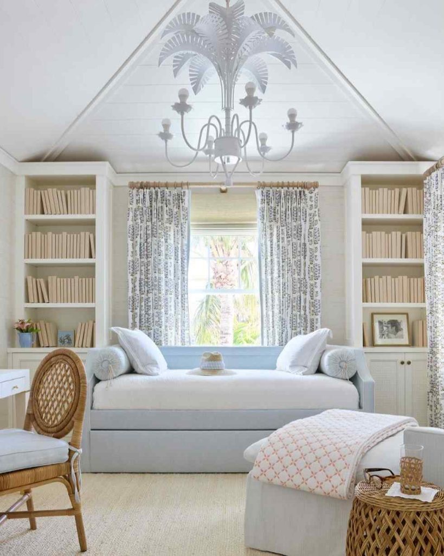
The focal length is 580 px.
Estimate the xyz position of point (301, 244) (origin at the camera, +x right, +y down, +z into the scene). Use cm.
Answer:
(71, -31, 522)

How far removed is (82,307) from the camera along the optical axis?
203 inches

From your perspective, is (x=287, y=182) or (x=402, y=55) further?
(x=287, y=182)

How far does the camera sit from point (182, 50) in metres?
2.78

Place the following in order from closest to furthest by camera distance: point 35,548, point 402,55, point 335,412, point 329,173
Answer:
point 35,548 → point 335,412 → point 402,55 → point 329,173

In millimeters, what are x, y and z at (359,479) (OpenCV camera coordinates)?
(561, 820, 2355)

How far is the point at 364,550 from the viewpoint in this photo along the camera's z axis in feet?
6.41

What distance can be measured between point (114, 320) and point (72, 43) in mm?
2470

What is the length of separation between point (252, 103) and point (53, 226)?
3078mm

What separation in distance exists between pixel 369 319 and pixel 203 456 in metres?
2.11

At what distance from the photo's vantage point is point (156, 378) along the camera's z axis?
4.07 metres

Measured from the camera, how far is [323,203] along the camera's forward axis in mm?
5336

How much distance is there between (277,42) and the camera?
9.13 ft

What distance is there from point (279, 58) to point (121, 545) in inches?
96.4

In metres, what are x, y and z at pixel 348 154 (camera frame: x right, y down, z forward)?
(1.12, -1.09, 5.09)

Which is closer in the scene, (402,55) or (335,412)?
(335,412)

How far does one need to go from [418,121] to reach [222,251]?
2.08 meters

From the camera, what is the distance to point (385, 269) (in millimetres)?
5250

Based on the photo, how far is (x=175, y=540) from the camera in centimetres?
271

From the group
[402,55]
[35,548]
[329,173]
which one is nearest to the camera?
[35,548]

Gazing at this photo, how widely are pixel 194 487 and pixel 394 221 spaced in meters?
2.94

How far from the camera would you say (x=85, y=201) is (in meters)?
5.04

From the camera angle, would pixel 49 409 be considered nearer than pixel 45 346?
Yes
